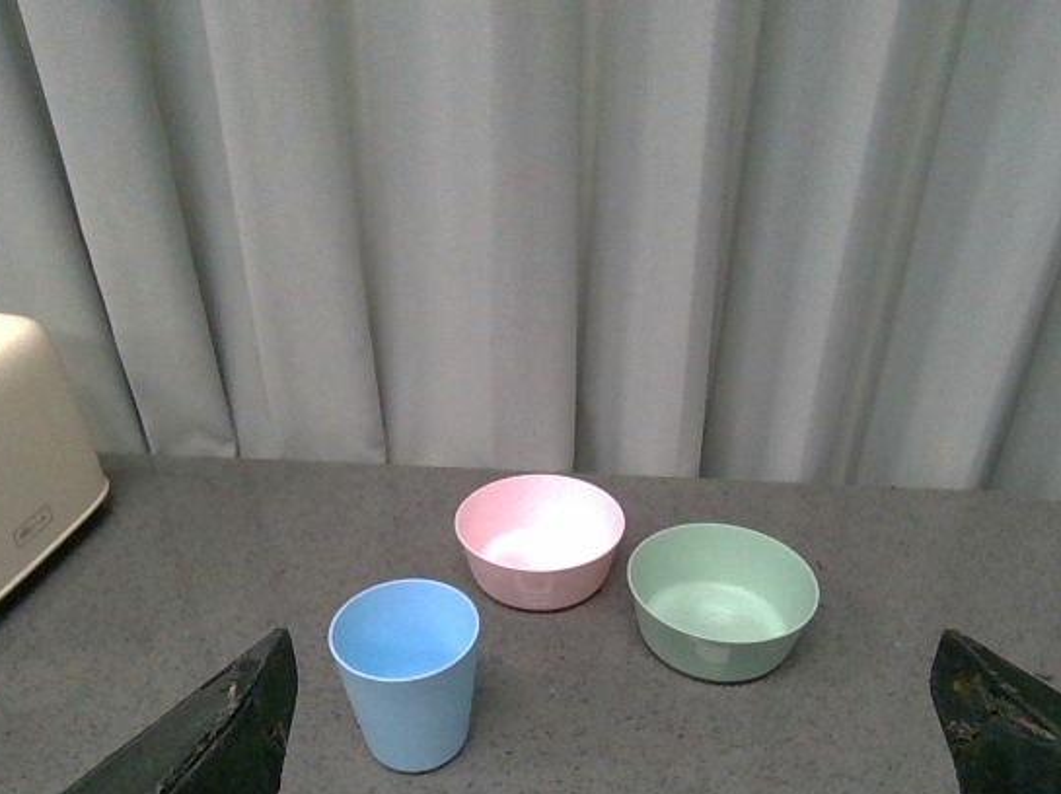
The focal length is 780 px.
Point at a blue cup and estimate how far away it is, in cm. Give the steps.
Pixel: (402, 641)
Edges: (402, 580), (402, 771)
Span in the image = 771 - 580 = 191 px
True span ~ 10.1 cm
Depth = focal length * true span / span in the image = 780 * 10.1 / 191 = 41.2 cm
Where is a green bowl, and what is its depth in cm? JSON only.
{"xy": [725, 598], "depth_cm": 53.8}
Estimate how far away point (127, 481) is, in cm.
68.1
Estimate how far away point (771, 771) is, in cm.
41.9
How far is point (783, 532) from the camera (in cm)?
62.0
